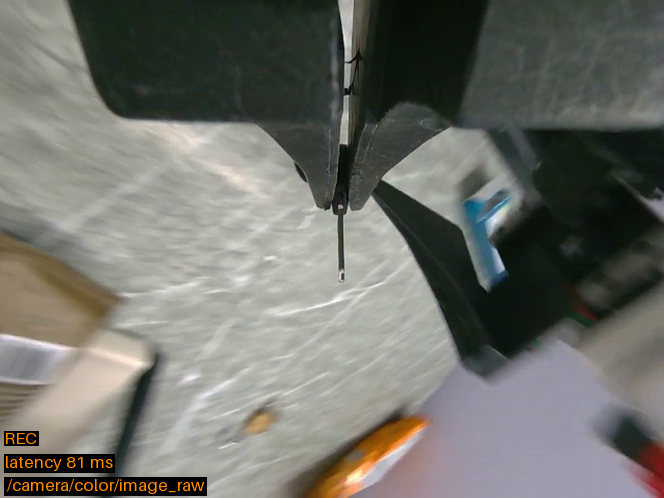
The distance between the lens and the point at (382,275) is 52 centimeters.
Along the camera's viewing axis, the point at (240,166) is 35 centimeters out.
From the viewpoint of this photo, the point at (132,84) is 3 centimeters away.
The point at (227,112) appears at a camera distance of 3 centimeters.
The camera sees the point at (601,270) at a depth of 18 centimeters.
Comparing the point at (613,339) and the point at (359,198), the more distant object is the point at (613,339).
